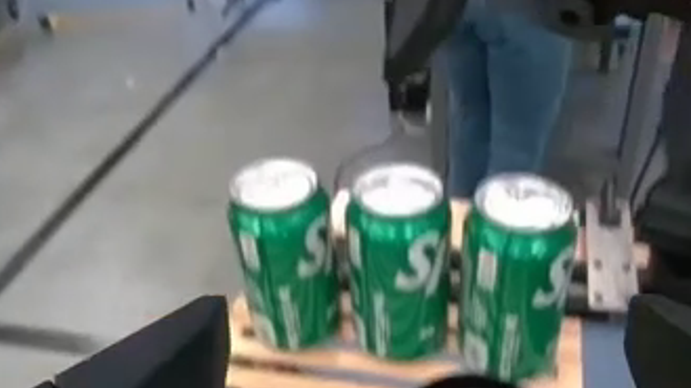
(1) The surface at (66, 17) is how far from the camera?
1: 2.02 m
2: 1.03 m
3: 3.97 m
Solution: 3
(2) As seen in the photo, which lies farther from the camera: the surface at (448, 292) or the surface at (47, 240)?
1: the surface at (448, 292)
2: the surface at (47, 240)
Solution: 2
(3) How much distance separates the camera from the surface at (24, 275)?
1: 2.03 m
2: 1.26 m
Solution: 1
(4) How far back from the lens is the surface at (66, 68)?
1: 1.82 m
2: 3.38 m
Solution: 2
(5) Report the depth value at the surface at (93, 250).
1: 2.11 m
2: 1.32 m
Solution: 1
